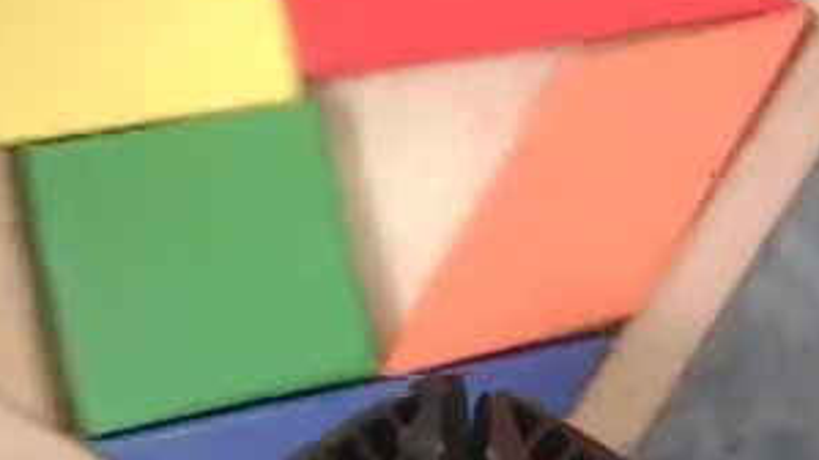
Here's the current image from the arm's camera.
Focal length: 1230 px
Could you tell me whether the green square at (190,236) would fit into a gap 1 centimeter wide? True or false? false
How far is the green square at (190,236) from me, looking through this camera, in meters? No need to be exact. It's about 0.15 meters away.
